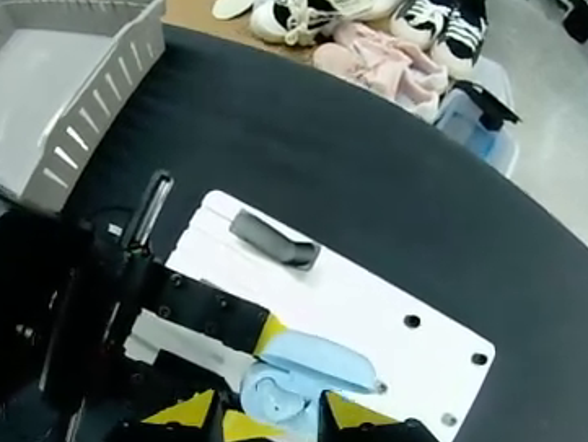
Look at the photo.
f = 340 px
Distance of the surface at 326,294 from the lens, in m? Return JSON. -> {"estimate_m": 0.269}
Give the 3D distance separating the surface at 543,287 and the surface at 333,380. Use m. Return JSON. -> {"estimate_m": 0.309}
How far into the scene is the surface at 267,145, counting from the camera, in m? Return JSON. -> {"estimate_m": 0.309}
